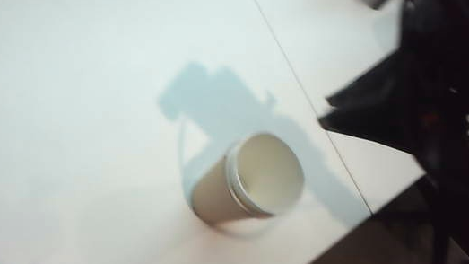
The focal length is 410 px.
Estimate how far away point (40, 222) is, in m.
0.365
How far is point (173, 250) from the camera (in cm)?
41.3
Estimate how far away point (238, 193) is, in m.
0.343
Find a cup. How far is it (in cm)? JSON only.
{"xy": [257, 180], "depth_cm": 40.9}
